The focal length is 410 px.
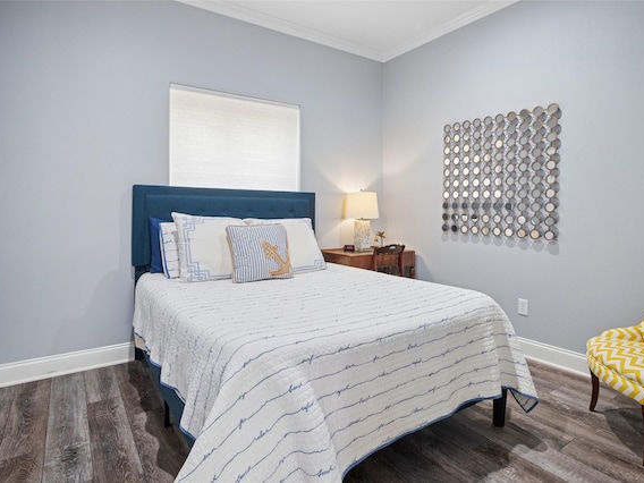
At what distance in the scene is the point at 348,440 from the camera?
1455 millimetres

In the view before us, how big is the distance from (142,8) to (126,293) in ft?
6.75

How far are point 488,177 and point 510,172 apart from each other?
198 millimetres

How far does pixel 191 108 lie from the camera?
3.19 m

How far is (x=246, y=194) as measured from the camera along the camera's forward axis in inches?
133

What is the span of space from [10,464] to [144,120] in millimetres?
2210

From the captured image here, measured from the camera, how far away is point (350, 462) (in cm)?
146

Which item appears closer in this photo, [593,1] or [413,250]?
[593,1]

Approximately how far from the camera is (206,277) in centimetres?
259

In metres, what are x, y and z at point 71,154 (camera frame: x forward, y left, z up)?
(2.73, 1.67, 0.58)

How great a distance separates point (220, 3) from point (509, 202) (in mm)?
2749

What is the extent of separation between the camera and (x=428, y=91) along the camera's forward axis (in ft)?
12.5

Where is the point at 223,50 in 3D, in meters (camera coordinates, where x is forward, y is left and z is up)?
(3.29, 0.79, 1.54)

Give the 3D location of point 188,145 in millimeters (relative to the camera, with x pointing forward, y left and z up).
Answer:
(3204, 1048, 754)

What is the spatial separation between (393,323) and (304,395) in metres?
0.54

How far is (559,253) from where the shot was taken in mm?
2919

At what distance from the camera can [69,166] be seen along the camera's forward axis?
2.72m

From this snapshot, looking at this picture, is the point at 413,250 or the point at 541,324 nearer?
the point at 541,324

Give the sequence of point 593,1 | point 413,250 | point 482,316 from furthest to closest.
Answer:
point 413,250 → point 593,1 → point 482,316

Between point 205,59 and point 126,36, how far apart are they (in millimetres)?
571

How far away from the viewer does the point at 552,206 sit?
293 cm

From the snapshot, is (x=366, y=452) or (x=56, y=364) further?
(x=56, y=364)

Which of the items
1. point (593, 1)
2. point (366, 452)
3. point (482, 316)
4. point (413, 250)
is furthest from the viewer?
point (413, 250)
